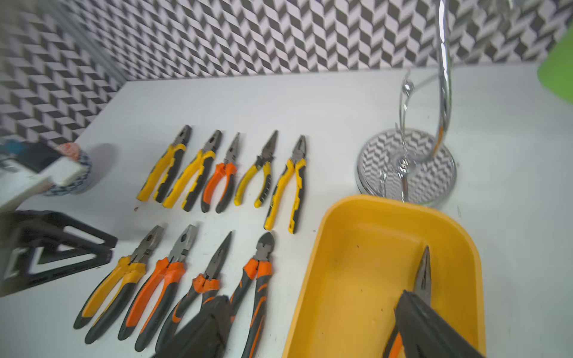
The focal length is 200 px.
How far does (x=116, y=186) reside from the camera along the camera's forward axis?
42.4cm

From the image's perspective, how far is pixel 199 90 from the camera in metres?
0.55

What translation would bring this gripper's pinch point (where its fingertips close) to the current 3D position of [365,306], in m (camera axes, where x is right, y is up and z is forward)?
(0.078, -0.084, 0.146)

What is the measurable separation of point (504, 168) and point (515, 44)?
0.845 ft

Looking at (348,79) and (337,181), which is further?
(348,79)

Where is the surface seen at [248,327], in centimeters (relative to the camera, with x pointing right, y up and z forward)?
(-6.7, -17.0, 25.8)

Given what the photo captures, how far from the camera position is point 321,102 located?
440 mm

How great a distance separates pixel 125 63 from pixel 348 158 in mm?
759

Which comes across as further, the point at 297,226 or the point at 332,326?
the point at 297,226

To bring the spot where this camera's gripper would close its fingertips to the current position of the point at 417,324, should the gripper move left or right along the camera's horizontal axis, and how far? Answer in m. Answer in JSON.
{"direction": "right", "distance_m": 0.041}

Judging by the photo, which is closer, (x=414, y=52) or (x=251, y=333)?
(x=251, y=333)

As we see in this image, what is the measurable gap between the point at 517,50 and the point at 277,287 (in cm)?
58.9

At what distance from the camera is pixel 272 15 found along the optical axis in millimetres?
426

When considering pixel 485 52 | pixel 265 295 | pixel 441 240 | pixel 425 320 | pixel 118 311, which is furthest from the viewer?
pixel 485 52

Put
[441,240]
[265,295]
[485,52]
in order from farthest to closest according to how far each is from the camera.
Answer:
[485,52], [265,295], [441,240]

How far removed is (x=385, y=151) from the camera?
319 millimetres

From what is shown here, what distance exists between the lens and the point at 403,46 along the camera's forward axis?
1.363 ft

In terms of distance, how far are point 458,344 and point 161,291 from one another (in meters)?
0.37

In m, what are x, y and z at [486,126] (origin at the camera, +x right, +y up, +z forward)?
(0.313, 0.095, 0.335)

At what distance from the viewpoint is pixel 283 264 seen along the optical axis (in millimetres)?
286

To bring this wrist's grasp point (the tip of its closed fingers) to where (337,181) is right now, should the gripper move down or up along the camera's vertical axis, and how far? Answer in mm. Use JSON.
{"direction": "up", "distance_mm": 59}

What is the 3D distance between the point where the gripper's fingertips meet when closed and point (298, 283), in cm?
18.9

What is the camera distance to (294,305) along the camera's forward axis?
25.9cm

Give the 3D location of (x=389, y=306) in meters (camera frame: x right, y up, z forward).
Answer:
(0.106, -0.132, 0.236)

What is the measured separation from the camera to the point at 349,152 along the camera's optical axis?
0.36m

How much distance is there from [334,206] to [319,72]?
0.38 m

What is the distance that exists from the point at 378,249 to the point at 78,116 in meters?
0.88
